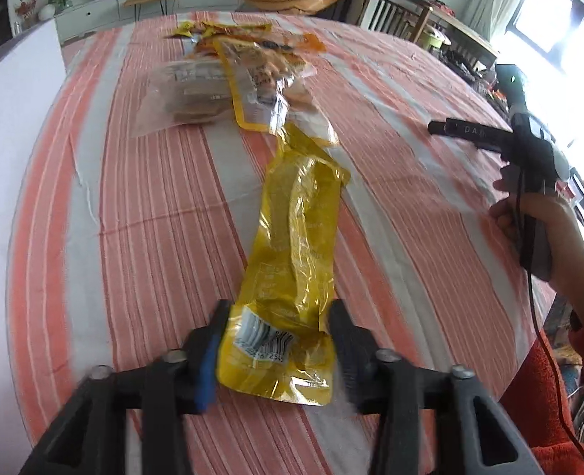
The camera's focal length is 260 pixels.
the point at [344, 322] vs the point at [448, 265] closest: point at [344, 322]
d(the point at [448, 265], the point at [102, 249]) (inches): 8.9
larger camera distance the point at [327, 14] or the point at [229, 175]: point at [327, 14]
